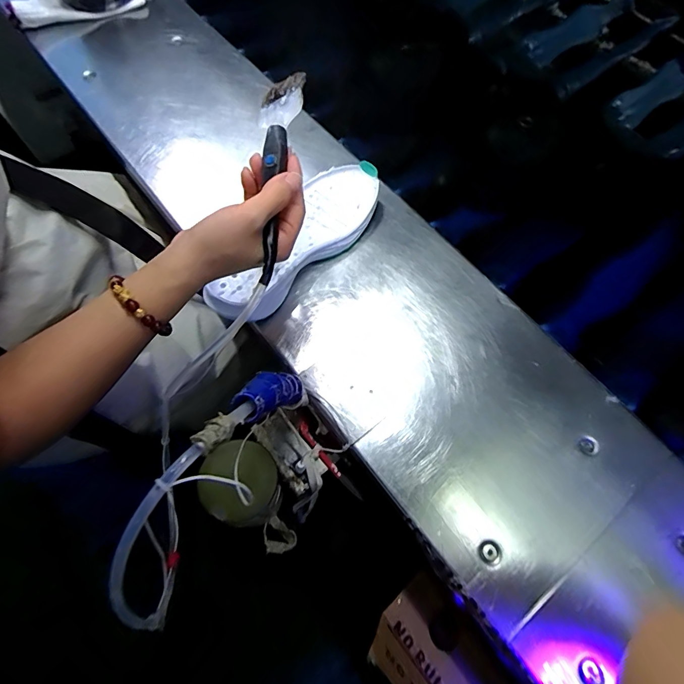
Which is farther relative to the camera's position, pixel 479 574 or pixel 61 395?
pixel 479 574

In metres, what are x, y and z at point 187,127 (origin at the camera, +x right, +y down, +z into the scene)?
(-0.206, -0.286, 0.538)

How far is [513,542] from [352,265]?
0.311 meters

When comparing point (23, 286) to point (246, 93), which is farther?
point (246, 93)

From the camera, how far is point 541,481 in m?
0.366

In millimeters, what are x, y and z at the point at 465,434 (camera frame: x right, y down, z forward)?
(117, 87, 383)

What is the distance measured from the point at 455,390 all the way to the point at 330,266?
190mm

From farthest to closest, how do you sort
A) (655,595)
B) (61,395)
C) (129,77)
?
(129,77) > (655,595) > (61,395)

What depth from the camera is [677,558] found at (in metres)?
0.340

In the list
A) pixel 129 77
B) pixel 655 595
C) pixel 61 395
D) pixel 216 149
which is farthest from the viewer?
pixel 129 77

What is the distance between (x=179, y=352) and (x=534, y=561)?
39.4 cm

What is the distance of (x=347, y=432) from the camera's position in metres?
0.378

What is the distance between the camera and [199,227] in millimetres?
280

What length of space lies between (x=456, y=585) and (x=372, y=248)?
34.2 centimetres

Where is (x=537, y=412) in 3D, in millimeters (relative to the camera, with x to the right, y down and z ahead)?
(191, 69, 394)

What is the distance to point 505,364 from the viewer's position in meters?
0.413

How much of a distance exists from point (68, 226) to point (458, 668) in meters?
0.550

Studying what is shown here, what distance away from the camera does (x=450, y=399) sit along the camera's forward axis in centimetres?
39.6

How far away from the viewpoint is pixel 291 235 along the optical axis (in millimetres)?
313

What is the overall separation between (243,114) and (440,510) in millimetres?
548

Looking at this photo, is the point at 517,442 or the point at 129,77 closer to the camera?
the point at 517,442

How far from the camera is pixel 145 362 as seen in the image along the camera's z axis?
16.09 inches

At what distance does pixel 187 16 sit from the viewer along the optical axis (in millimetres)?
638
